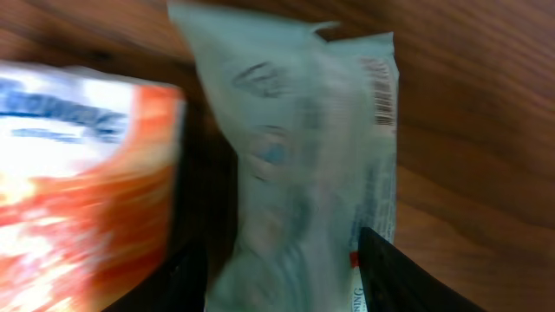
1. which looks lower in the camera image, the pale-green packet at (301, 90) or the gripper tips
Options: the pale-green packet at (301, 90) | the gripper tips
the gripper tips
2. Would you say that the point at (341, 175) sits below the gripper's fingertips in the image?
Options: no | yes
no
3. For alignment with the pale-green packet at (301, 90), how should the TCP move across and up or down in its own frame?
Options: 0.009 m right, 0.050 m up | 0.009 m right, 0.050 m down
0.009 m right, 0.050 m up
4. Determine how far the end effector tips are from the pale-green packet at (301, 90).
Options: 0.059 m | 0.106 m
0.059 m
